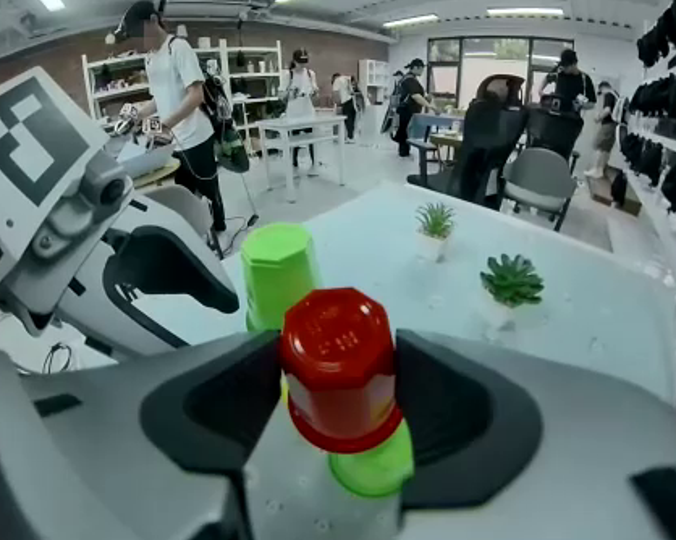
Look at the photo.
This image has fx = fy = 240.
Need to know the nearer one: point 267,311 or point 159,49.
point 267,311
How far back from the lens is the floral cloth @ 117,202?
not found
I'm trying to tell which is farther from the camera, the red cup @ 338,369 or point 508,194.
point 508,194
